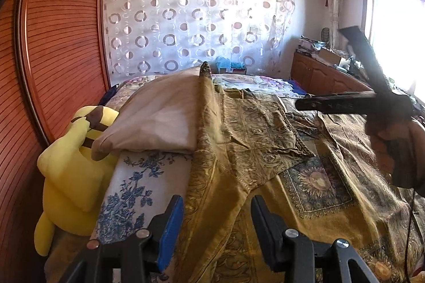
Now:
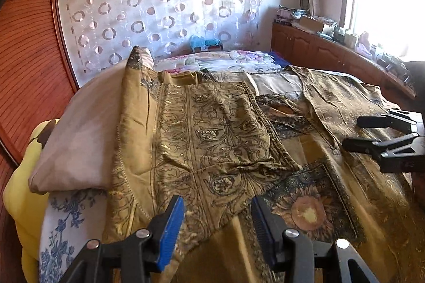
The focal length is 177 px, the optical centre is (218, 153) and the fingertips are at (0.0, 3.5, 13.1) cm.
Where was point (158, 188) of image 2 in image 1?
[230, 154]
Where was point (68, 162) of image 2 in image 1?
[156, 129]
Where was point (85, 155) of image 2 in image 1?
[172, 127]
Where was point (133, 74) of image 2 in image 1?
[208, 81]
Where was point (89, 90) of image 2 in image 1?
[162, 85]
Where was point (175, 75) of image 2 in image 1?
[226, 89]
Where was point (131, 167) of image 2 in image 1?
[213, 138]
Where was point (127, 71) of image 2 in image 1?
[203, 78]
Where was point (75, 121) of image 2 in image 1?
[155, 104]
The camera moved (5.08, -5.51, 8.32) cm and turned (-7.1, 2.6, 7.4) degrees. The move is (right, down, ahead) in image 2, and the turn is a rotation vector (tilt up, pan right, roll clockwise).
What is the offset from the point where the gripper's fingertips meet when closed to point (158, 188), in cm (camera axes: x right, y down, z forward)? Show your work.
Same point in image 1: (230, 154)
Lens distortion: small
With the camera's turn undone = (230, 154) rotated by (7.1, -2.6, -7.4) degrees = (221, 131)
Parallax in x = 221 − 158 = 63 px
Pixels from centre = 221 − 218 = 3 px
Depth = (focal length × move right − pixels from centre × move ahead) / parallax = (177 × 5.08 − 3 × 8.32) / 63 = (899.16 − 24.96) / 63 = 874.2 / 63 = 13.9 cm
Right of the camera ≈ -5.0 cm
Down from the camera ≈ 2.9 cm
Offset = (right, down, depth) − fingertips = (-5.0, 2.9, 13.9) − (0.0, 3.5, 13.1) = (-5.0, -0.6, 0.8) cm
Is that point where the fingertips would close? maybe
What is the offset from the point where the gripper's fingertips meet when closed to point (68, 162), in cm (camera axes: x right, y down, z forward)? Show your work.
Same point in image 1: (156, 129)
Lens distortion: too large to triangulate
Depth ≈ 12.7 cm
Right of the camera ≈ -14.7 cm
Down from the camera ≈ 0.9 cm
Offset = (right, down, depth) − fingertips = (-14.7, 0.9, 12.7) − (0.0, 3.5, 13.1) = (-14.7, -2.6, -0.4) cm
Is that point where the fingertips would close? no
